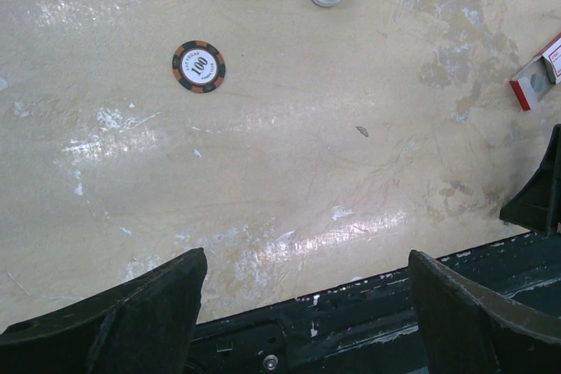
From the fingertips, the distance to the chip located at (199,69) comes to 0.20 m.
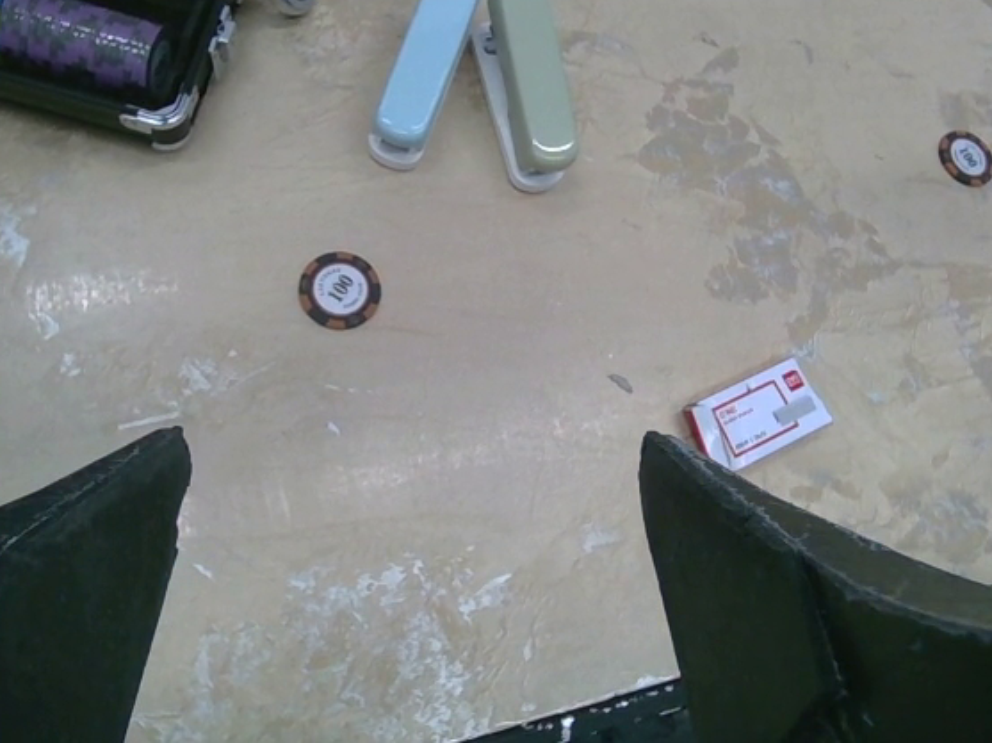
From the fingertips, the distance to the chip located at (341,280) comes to 0.24 m.
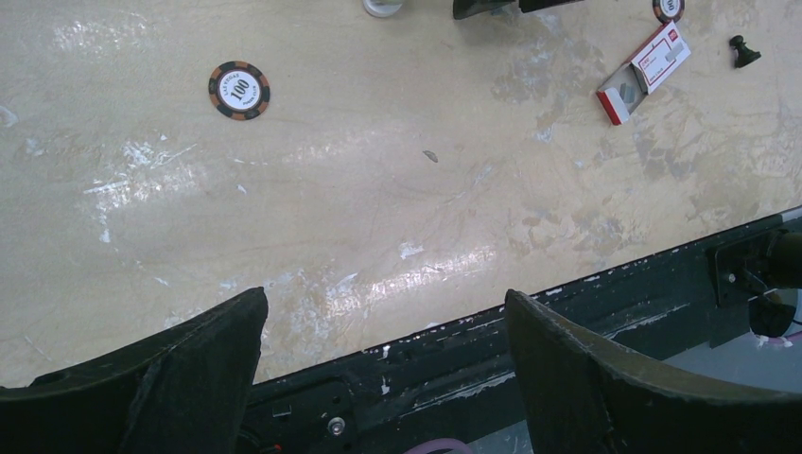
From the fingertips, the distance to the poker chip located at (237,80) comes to 0.21 m.
